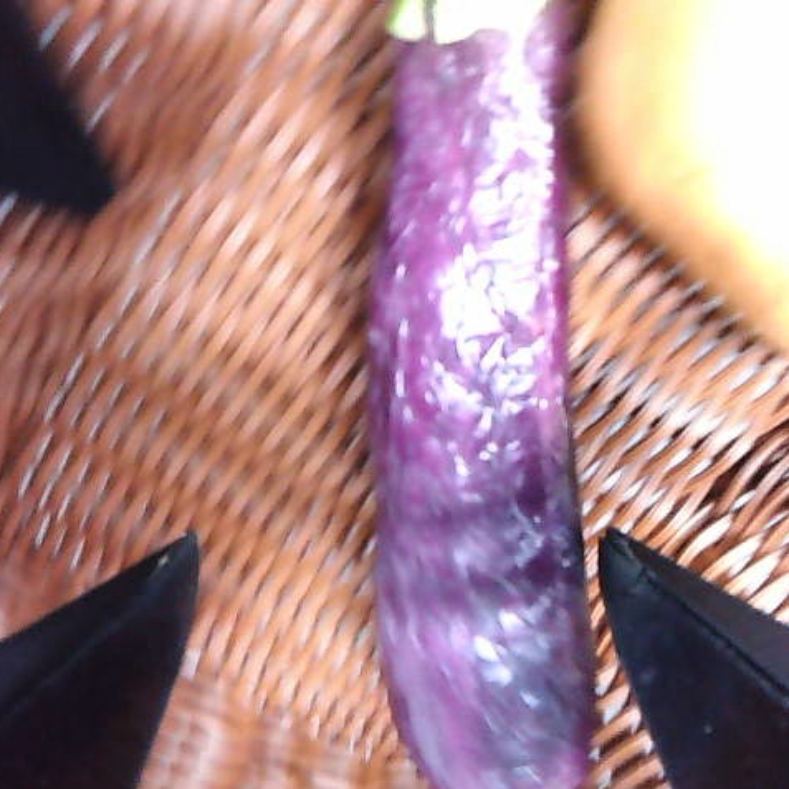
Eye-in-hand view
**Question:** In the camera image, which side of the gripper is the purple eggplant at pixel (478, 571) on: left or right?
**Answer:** right

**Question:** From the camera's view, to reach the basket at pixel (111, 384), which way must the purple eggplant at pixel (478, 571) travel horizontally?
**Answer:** left

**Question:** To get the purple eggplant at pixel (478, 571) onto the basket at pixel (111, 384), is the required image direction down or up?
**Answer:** up

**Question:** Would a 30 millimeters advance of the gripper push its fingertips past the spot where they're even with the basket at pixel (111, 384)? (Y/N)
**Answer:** Y

